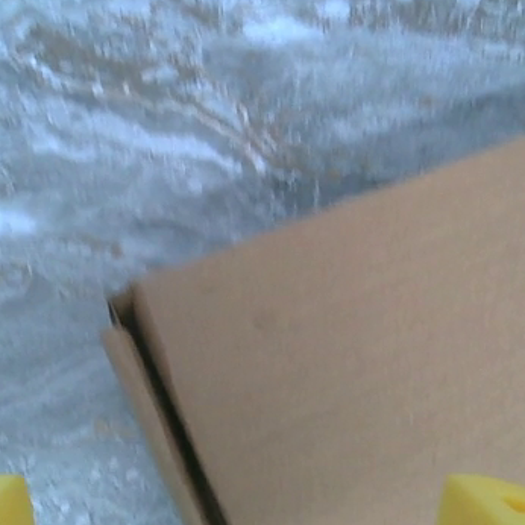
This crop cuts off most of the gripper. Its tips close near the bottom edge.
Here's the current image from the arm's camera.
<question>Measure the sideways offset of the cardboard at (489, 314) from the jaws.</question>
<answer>78 mm right</answer>
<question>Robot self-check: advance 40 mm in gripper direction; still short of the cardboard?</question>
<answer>yes</answer>
